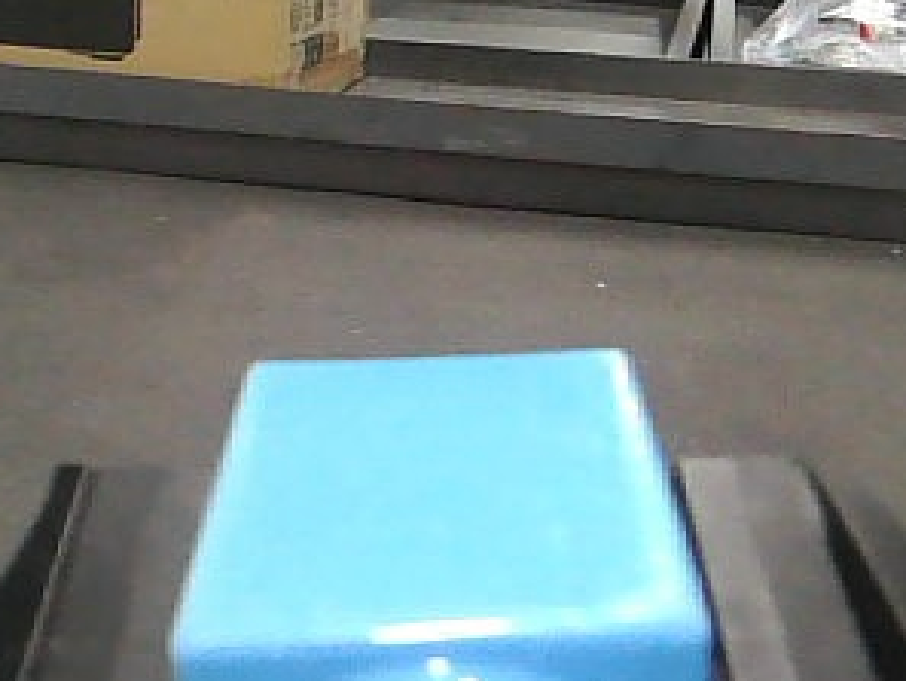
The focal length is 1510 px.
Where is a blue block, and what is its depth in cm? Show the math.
Pixel: (443, 627)
Opposite edges: (175, 648), (709, 648)
Size in pixels = 709 - 175 = 534 px
True size: about 3.0 cm
Depth = focal length * true size / size in pixels = 1510 * 3.0 / 534 = 8.5 cm
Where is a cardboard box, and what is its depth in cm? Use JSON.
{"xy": [212, 22], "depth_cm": 106.7}
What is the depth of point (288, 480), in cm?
10.2
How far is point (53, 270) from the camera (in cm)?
93.6
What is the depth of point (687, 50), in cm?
152.8
